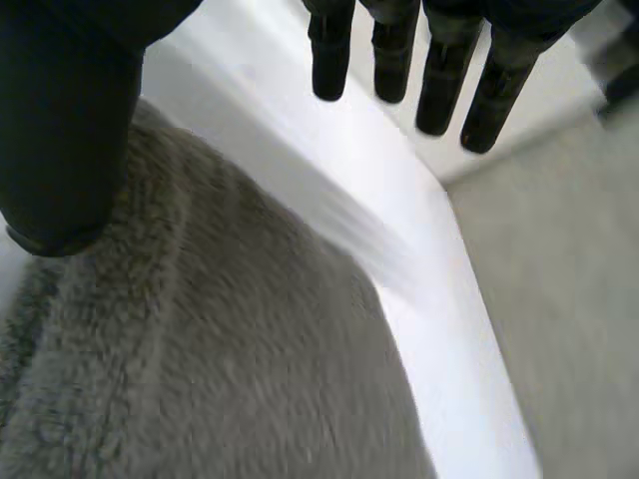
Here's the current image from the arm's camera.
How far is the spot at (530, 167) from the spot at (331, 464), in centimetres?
76.0
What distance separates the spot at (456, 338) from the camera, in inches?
20.6
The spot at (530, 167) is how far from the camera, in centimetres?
79.6
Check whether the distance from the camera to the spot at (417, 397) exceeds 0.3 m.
yep
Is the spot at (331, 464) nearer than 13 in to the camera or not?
yep
